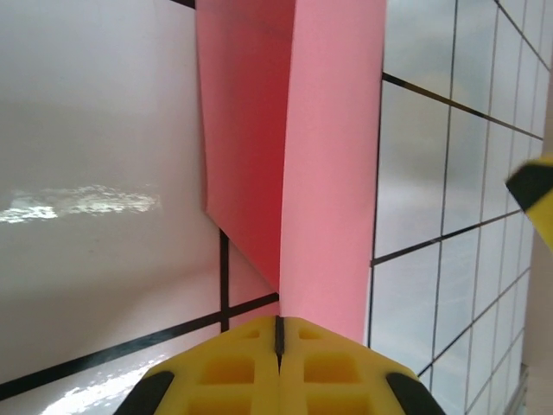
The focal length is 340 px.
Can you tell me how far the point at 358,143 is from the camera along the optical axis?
0.514 feet

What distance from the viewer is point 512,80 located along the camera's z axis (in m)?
0.36

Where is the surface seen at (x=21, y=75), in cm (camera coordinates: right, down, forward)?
(-5.6, -2.9, 7.4)

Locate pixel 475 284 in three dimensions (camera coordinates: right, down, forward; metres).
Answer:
(0.198, 0.074, 0.335)

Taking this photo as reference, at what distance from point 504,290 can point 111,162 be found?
0.49 meters

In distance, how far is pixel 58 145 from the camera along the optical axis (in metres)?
0.08

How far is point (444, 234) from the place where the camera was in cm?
26.2

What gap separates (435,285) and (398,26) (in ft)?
0.60

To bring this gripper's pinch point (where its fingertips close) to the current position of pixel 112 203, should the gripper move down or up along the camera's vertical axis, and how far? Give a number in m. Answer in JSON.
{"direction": "up", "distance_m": 0.036}

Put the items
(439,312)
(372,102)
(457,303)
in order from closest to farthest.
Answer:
1. (372,102)
2. (439,312)
3. (457,303)

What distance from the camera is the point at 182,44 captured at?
0.10 meters

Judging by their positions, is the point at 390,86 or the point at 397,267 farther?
the point at 397,267

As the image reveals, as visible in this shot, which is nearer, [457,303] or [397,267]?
[397,267]

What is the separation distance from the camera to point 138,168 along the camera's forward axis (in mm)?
94

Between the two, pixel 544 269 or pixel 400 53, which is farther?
pixel 544 269

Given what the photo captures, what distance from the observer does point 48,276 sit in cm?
8.1

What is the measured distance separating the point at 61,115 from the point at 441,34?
0.24 m

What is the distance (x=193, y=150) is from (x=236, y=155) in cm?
1.3

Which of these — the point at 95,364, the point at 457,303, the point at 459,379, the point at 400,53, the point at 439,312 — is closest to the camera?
the point at 95,364

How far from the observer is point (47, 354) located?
0.271 feet

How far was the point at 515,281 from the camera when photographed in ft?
1.54

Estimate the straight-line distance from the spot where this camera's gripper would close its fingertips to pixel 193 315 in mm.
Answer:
33

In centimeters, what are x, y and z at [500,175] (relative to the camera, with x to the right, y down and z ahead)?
(24.2, -3.6, 36.3)

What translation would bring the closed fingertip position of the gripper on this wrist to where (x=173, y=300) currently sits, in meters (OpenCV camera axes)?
(-0.033, -0.006, 0.011)

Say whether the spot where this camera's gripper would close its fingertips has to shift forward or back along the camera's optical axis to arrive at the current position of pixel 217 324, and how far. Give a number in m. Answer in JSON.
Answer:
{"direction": "forward", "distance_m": 0.024}

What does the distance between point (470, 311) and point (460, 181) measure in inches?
5.45

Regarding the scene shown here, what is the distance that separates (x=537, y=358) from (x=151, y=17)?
30.88 inches
